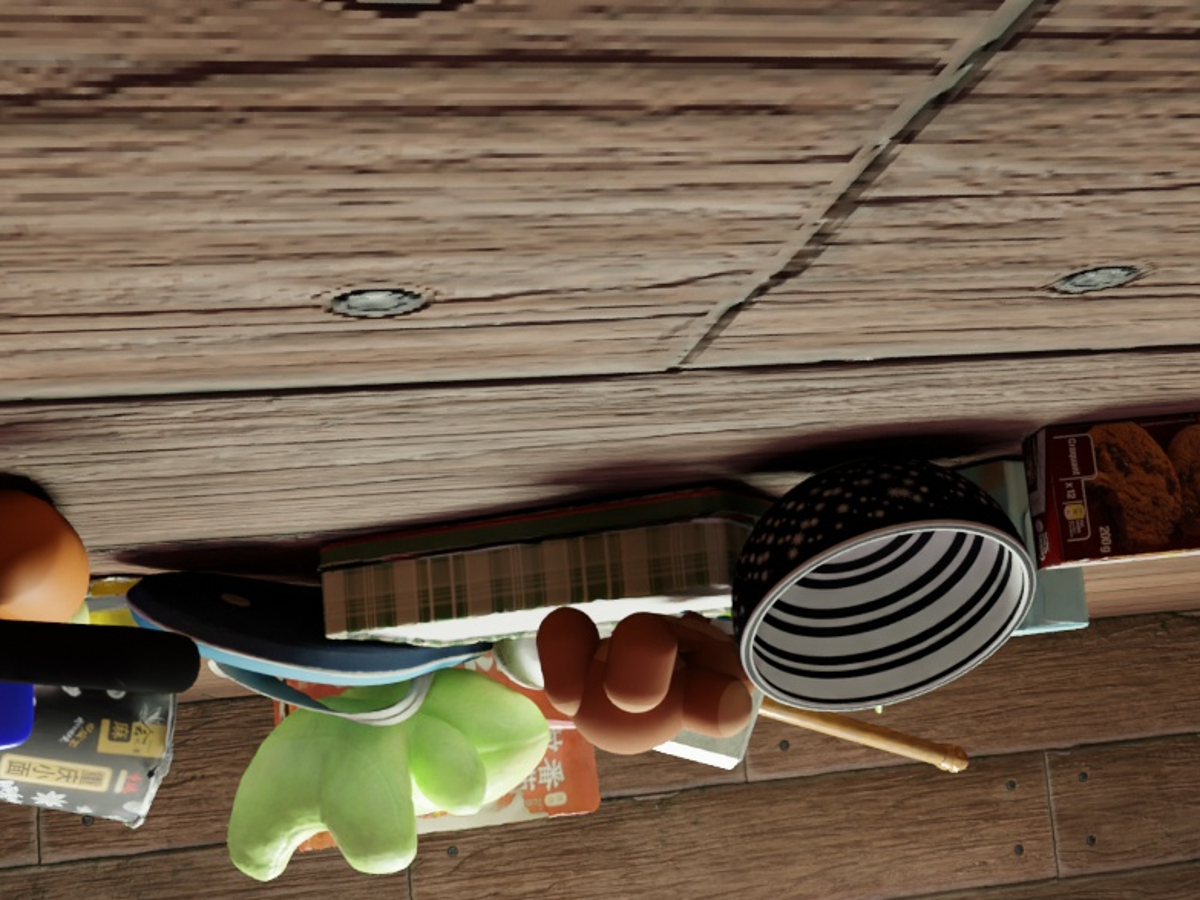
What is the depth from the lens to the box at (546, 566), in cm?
65.9
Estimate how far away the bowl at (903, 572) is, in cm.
57.4
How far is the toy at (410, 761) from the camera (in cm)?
83.3
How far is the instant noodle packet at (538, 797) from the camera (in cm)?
98.5
